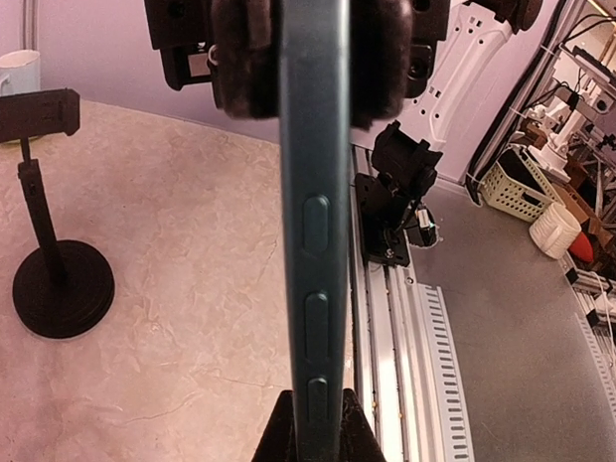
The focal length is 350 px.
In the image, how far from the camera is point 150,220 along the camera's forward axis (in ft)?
1.299

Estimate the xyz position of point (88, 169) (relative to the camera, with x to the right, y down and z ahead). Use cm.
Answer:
(-30.7, -8.6, 42.1)

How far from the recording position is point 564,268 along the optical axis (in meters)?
0.623

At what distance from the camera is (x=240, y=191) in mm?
485

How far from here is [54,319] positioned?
0.843 feet

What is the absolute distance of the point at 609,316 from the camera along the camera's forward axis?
1.668 ft

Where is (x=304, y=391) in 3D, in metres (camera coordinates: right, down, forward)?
(-0.001, 0.030, 0.060)

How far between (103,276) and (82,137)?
0.960 ft

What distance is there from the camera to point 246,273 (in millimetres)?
385

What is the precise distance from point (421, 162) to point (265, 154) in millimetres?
265

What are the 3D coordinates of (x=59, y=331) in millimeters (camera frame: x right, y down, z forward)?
(-228, 92, 256)

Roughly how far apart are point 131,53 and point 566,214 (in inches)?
37.94

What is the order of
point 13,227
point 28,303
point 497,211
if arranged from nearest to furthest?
point 28,303 < point 13,227 < point 497,211

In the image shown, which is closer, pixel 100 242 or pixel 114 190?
pixel 100 242

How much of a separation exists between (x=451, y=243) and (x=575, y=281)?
331 millimetres

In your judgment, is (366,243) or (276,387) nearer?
(276,387)

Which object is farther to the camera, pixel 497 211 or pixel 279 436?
pixel 497 211

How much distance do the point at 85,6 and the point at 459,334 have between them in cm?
85.0

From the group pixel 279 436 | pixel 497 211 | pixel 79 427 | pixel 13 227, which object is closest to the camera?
pixel 279 436

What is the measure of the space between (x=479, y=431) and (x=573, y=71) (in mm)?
727

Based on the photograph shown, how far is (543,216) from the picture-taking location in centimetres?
63.4

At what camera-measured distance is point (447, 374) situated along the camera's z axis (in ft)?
1.178

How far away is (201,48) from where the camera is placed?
0.107 metres
